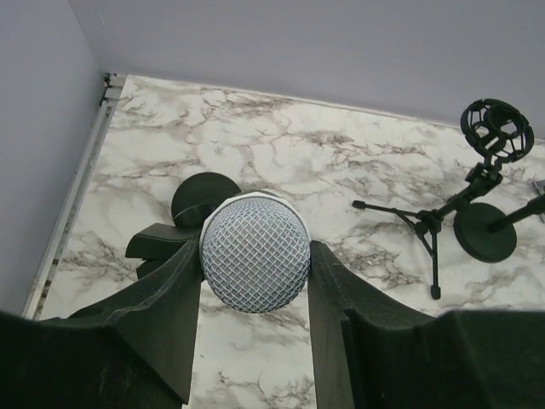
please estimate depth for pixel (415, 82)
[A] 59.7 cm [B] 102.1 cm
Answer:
[A] 59.7 cm
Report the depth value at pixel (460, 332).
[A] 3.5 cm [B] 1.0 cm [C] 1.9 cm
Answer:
[A] 3.5 cm
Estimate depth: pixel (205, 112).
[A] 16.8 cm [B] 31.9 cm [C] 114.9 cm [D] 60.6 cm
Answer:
[D] 60.6 cm
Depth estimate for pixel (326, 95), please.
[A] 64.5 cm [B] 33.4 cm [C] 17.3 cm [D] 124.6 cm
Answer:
[A] 64.5 cm
